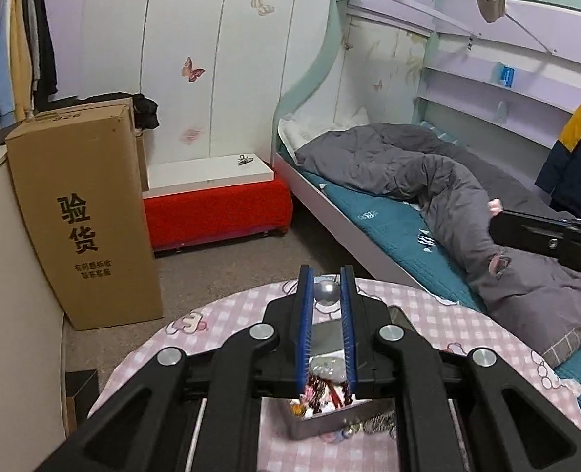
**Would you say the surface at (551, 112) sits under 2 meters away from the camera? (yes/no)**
yes

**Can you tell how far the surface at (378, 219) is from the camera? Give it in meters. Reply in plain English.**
The range from the camera to the surface at (378, 219) is 1.136 meters.

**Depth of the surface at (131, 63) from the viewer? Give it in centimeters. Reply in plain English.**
The distance between the lens and the surface at (131, 63) is 115.9 centimeters.

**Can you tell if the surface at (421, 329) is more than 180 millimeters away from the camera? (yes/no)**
yes

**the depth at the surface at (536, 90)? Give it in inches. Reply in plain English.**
The distance from the camera to the surface at (536, 90) is 45.9 inches.

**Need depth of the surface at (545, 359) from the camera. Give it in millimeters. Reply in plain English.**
The surface at (545, 359) lies at roughly 482 millimeters from the camera.

